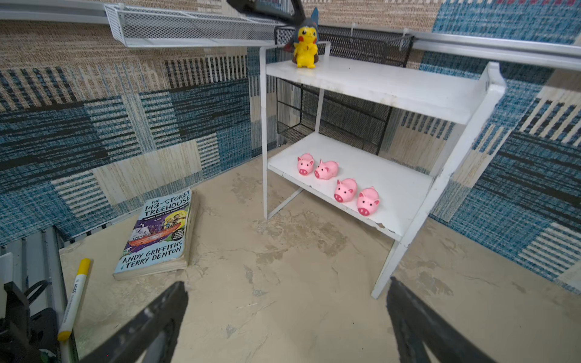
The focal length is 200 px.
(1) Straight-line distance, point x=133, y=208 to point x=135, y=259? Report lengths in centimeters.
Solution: 25.1 centimetres
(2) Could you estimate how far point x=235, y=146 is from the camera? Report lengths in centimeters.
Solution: 75.8 centimetres
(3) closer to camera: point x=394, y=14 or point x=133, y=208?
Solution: point x=394, y=14
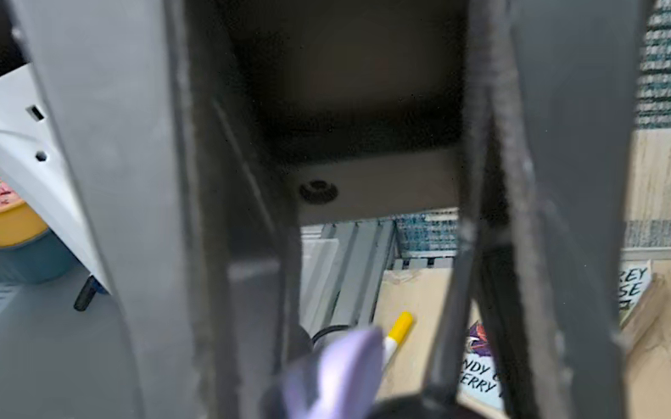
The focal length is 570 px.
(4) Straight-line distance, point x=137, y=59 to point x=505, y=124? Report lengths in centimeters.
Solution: 4.0 centimetres
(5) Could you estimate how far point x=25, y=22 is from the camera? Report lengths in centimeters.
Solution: 6.8 centimetres
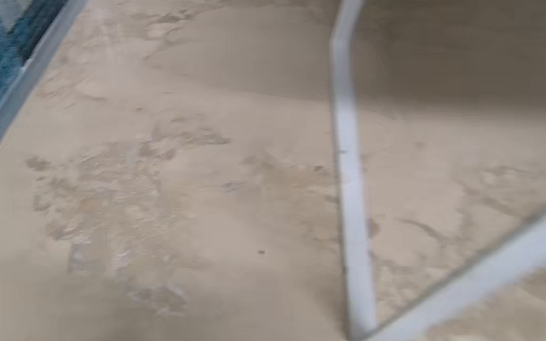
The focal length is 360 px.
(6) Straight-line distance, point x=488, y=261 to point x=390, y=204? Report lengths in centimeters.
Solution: 11.7 centimetres
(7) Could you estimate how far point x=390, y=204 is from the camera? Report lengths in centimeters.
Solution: 22.4 centimetres
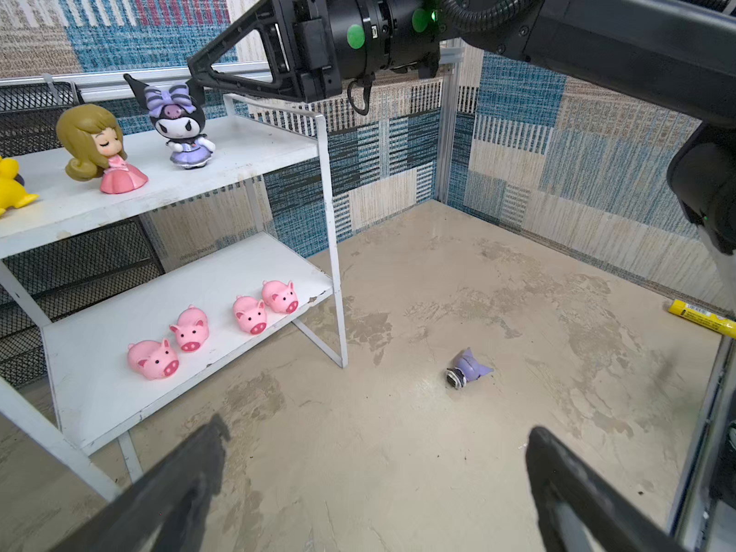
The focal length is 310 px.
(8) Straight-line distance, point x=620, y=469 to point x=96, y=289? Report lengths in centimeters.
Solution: 79.4 centimetres
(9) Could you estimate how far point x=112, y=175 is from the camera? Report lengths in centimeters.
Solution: 22.5 centimetres
